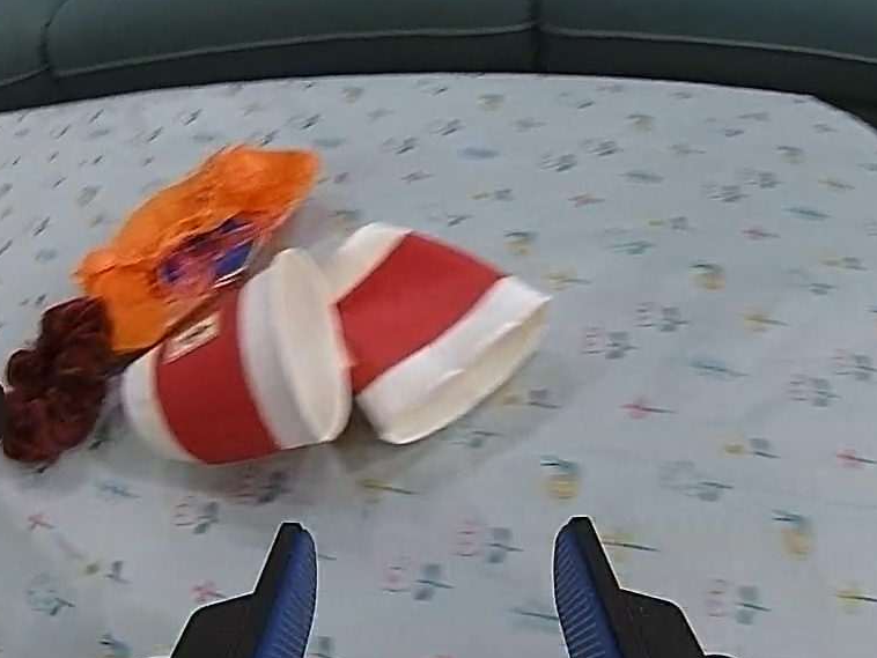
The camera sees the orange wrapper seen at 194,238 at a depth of 37.6 centimetres.
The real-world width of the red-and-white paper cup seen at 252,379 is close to 6.1 centimetres.
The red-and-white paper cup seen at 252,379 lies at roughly 26.0 centimetres from the camera.
